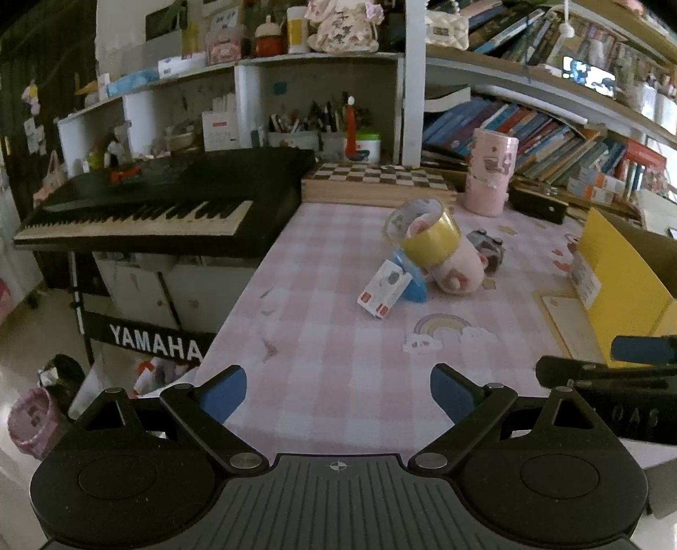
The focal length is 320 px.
Pick the farther one: the spot at (320,52) or the yellow tape roll at (427,237).
The spot at (320,52)

Pick the farther one: the small white card box at (383,289) or the spot at (348,467).
The small white card box at (383,289)

Pick the farther one: the pink plush toy at (459,271) or the spot at (148,362).
The spot at (148,362)

Pick the farther one: the spot at (266,408) or the spot at (140,359).
The spot at (140,359)

Pick the farther one: the spot at (273,253) or the spot at (199,185).
The spot at (199,185)

Estimate the distance that separates the spot at (199,185) and the yellow tape roll at (427,237). (in cm)
Around 49.8 centimetres

I need the actual distance from the pink plush toy at (459,271) to the small white card box at (383,289), not the on-screen one. (in cm)
Around 9.0 centimetres

